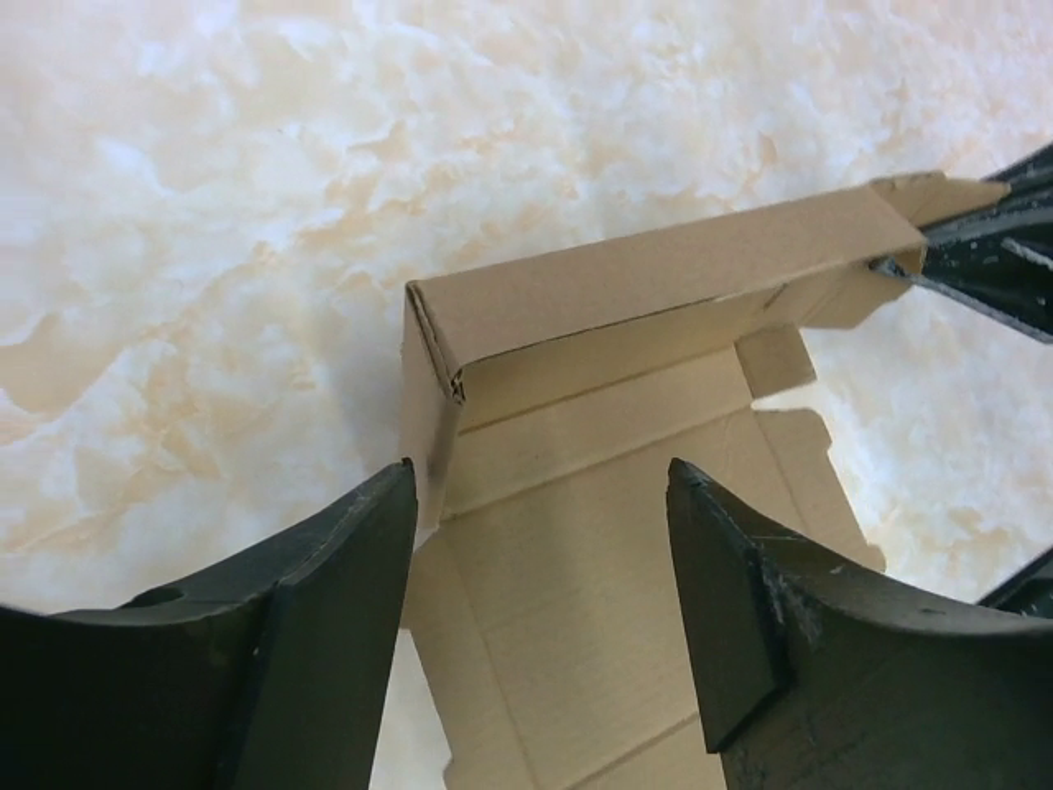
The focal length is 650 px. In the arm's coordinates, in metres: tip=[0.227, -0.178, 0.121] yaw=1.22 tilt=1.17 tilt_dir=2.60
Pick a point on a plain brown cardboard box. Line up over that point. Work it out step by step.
Plain brown cardboard box: pixel (528, 506)
Going straight down, the gripper lands at: (472, 498)
Error right in the picture: about 0.018 m
Error up in the picture: about -0.002 m
Picture right, in the arm's axes = (cos(yaw), sin(yaw)) = (cos(1.22), sin(1.22)) = (0.344, 0.939)
Picture up, in the arm's axes = (-sin(yaw), cos(yaw)) = (-0.939, 0.344)
Move = error right * picture right + error up * picture up = 0.018 * (0.344, 0.939) + (-0.002) * (-0.939, 0.344) = (0.008, 0.016) m
New position = tip + move = (0.227, -0.178) + (0.008, 0.016) = (0.235, -0.162) m
Distance to move = sqrt(0.008^2 + 0.016^2) = 0.018 m
Lined up before moving (within 0.02 m)? 0.018 < 0.02, so yes
